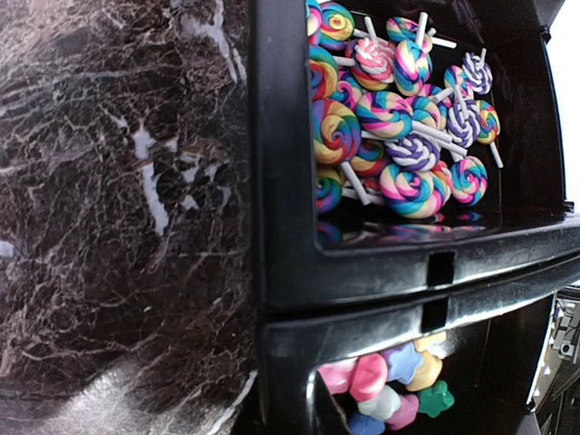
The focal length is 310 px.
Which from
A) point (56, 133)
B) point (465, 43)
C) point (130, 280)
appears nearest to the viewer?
point (56, 133)

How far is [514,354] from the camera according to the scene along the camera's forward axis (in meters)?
0.140

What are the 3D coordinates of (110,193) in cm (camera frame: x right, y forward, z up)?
(-5.7, 9.2, 0.8)

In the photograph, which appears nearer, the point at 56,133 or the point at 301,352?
the point at 301,352

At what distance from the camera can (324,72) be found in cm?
10.9

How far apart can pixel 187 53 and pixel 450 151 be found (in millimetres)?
127

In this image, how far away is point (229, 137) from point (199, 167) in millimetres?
19

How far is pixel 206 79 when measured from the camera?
0.373 feet

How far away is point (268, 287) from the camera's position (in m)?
0.052

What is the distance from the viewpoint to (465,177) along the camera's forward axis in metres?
0.133

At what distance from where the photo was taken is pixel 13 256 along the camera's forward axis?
0.069 metres

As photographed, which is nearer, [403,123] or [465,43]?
[403,123]

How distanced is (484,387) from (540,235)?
0.489 feet

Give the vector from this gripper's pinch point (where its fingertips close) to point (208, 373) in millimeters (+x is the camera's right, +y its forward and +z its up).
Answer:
(-35, 30, -14)

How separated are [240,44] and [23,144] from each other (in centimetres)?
9.7

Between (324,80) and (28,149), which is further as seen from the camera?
(324,80)

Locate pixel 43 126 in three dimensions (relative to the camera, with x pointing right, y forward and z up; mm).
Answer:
(-73, 73, 28)

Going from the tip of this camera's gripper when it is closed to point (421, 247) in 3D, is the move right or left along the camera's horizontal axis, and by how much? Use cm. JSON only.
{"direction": "right", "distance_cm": 2.4}

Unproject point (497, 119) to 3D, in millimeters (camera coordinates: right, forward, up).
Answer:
(129, 149, 60)

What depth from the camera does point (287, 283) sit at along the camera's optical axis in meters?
0.052

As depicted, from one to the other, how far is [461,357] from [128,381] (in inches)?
6.94

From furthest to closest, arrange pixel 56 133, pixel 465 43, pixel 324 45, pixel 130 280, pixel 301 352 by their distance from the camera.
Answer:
pixel 465 43 → pixel 324 45 → pixel 130 280 → pixel 56 133 → pixel 301 352

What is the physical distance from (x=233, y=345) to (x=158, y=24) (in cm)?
13.8

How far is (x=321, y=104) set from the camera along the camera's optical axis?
111 millimetres

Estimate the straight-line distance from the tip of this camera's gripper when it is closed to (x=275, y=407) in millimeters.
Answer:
38

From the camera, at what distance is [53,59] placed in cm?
7.1

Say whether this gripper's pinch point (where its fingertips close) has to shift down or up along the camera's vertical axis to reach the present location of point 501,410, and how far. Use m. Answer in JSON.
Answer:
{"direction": "down", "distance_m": 0.065}
